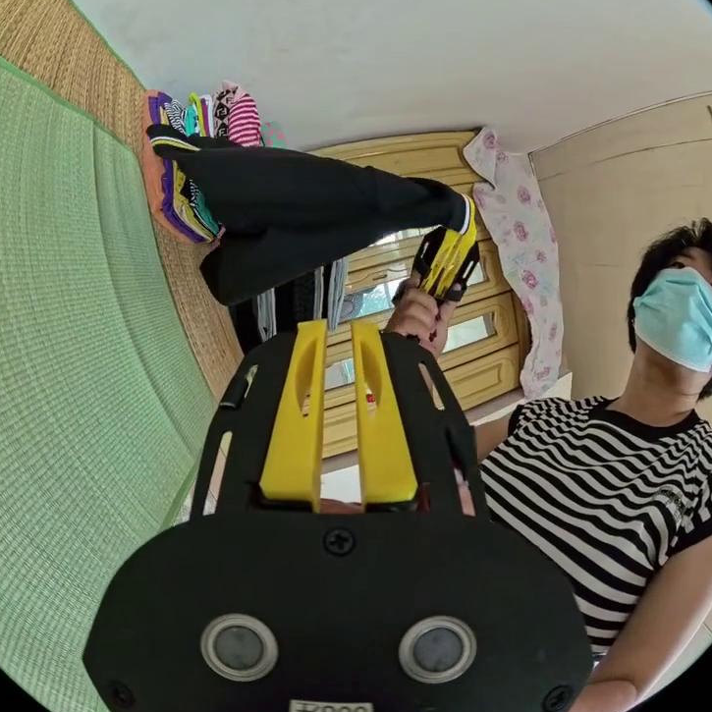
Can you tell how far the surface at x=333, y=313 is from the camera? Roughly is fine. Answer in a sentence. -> The range from the camera to the surface at x=333, y=313 is 1.06m.
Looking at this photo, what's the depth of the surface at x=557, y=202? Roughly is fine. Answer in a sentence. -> The surface at x=557, y=202 lies at roughly 2.07m from the camera.
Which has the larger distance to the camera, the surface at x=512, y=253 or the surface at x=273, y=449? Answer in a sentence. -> Depth comparison of the surface at x=512, y=253 and the surface at x=273, y=449: the farther is the surface at x=512, y=253.
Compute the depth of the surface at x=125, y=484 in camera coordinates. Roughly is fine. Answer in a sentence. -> The distance from the camera to the surface at x=125, y=484 is 0.25m.
